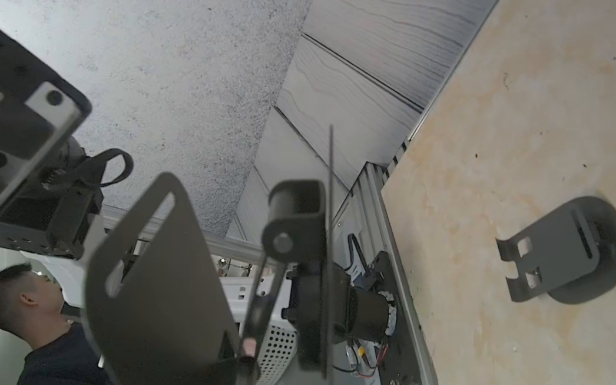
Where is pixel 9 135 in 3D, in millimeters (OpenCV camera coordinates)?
(-138, -25, 193)

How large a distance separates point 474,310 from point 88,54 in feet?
2.030

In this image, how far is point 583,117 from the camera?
34.3cm

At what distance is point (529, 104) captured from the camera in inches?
16.03

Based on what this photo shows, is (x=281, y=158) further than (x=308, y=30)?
Yes

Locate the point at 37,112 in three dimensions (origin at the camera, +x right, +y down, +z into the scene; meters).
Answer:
(-0.131, -0.036, 0.200)

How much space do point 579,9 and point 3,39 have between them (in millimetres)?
465

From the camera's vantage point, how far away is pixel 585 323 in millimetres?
299

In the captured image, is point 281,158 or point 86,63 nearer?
point 86,63

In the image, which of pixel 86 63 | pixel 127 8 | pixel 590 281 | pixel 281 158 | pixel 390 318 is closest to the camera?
pixel 590 281

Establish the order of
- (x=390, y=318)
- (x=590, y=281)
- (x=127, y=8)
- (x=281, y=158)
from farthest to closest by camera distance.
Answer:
(x=281, y=158) > (x=127, y=8) > (x=390, y=318) > (x=590, y=281)

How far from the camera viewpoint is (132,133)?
2.252 ft

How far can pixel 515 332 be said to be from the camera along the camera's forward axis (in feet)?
1.167

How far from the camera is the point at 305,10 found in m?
0.573

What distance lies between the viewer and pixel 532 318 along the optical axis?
0.343 metres

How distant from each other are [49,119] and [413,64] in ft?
1.760

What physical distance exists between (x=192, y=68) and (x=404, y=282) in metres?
0.434

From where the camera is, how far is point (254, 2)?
0.566 metres

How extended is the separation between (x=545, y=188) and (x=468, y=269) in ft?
0.386

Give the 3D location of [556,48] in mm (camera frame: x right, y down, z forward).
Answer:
(257, -139, 391)

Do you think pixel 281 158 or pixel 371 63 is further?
pixel 281 158

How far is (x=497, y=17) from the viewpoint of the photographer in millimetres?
493

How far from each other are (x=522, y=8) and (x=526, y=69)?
3.31 inches
